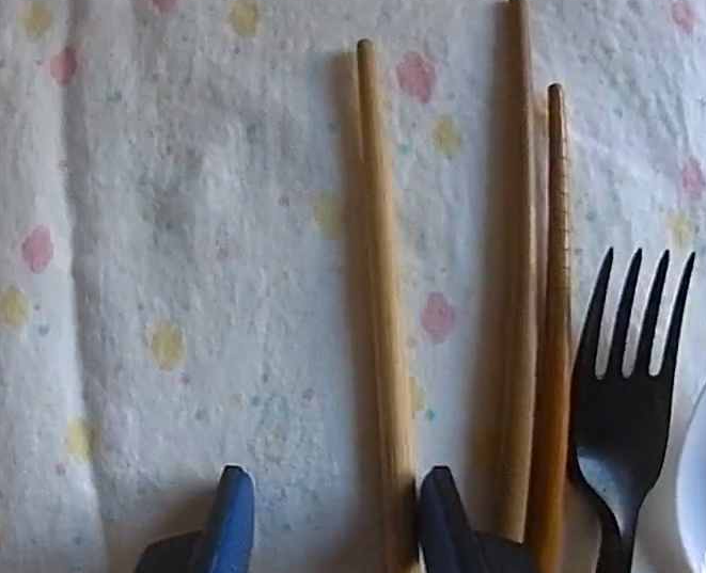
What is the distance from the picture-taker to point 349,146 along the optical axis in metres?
0.13

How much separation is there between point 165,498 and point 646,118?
13.3cm

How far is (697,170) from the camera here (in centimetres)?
13.6

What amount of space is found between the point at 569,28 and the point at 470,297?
0.07m

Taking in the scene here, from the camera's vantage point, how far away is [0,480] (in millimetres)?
123

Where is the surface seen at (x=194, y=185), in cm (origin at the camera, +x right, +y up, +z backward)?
(-3.2, 2.1, -12.9)

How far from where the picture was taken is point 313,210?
5.13 inches

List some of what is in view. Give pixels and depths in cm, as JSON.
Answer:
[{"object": "tablecloth", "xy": [128, 107], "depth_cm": 12.9}, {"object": "chopstick", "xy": [390, 438], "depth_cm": 12.8}]

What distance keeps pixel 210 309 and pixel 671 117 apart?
111 millimetres

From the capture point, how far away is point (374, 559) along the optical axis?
127mm

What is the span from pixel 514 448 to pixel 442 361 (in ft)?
0.08

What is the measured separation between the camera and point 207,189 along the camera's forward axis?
129 millimetres

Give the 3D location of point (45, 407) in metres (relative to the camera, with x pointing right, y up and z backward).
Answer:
(-0.064, -0.024, -0.125)

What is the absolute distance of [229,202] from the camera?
0.13 metres

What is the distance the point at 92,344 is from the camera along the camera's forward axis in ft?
0.41
